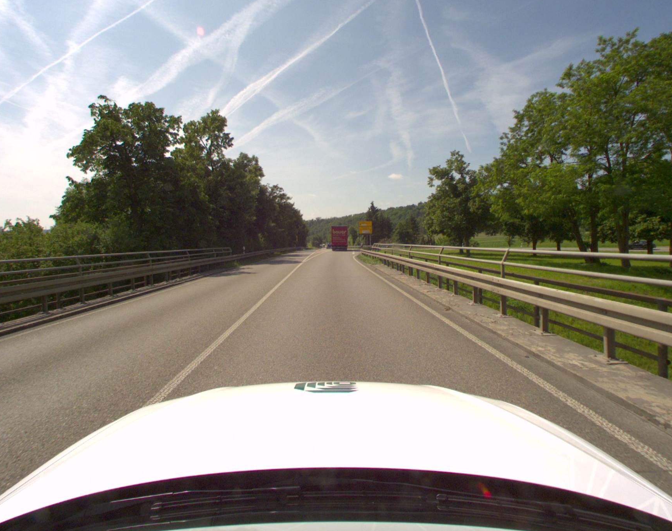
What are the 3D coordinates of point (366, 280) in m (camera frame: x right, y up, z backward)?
(1.13, -0.55, -14.47)

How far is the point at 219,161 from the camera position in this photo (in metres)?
32.9

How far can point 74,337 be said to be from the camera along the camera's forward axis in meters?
6.43

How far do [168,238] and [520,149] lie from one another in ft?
87.5

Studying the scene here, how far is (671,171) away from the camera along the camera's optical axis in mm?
24533

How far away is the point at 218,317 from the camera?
7710 millimetres

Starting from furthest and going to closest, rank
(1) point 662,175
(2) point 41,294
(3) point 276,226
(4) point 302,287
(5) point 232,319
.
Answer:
1. (3) point 276,226
2. (1) point 662,175
3. (4) point 302,287
4. (2) point 41,294
5. (5) point 232,319

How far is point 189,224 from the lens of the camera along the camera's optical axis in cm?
2288

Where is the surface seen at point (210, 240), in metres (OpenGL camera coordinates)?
(-9.10, 1.79, -26.68)

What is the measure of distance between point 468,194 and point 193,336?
39608 mm

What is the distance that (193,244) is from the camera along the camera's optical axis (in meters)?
25.0

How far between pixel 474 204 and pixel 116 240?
34349 millimetres

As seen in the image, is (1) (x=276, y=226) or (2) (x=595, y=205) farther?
(1) (x=276, y=226)

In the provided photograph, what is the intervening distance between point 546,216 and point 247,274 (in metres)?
23.9

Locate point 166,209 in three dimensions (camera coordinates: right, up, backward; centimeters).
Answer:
(-995, 326, -2136)

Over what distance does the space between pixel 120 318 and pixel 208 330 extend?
9.33 ft

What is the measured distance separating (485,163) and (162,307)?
3289 cm

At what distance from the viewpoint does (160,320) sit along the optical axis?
7616 mm

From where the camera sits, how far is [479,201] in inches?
1561

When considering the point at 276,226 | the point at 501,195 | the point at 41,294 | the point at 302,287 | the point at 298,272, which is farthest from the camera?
the point at 276,226

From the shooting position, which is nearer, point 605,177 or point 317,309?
point 317,309

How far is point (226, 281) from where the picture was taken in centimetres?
1517

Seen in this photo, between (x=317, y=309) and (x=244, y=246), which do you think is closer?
(x=317, y=309)
